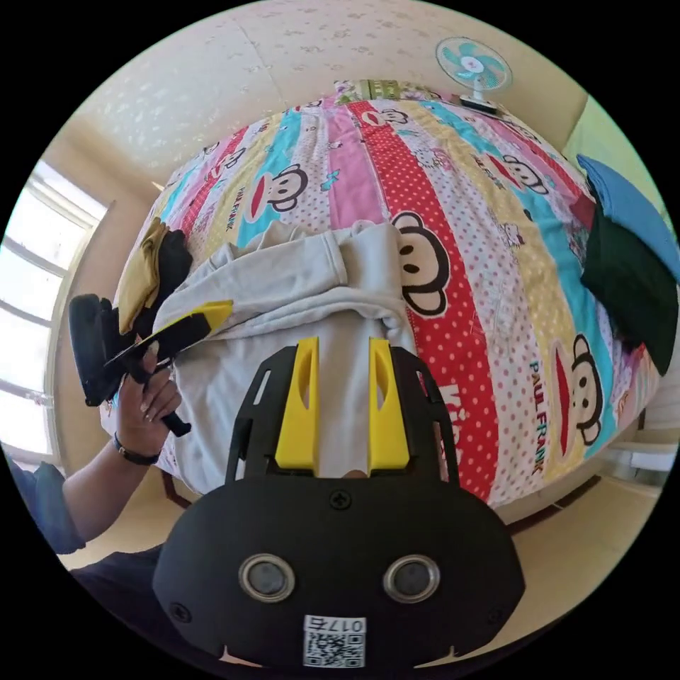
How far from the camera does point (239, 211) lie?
42.4 cm

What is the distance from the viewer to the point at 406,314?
0.276 meters

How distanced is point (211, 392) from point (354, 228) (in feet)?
1.365

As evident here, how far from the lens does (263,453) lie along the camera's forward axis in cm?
6.1

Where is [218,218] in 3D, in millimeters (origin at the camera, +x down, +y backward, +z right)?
(-378, -442, -355)

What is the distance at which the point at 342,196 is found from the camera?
1.204 feet

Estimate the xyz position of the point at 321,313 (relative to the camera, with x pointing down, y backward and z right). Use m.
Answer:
(-0.048, -0.271, -0.025)

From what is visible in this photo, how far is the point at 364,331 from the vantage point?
0.280 meters

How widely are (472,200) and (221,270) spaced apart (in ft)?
1.731

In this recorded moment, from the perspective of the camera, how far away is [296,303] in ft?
0.918

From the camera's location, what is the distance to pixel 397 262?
0.287m

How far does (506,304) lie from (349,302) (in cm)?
26.3

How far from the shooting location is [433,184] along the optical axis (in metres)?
0.318

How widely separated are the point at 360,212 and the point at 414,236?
127mm

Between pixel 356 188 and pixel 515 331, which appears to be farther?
pixel 356 188

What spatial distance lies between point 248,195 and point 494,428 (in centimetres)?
76.3

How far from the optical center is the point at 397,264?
283mm

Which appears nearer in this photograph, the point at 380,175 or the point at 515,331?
the point at 515,331

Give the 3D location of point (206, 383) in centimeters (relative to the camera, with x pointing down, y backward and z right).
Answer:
(6.7, -32.7, -25.7)

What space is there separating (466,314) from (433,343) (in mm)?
76
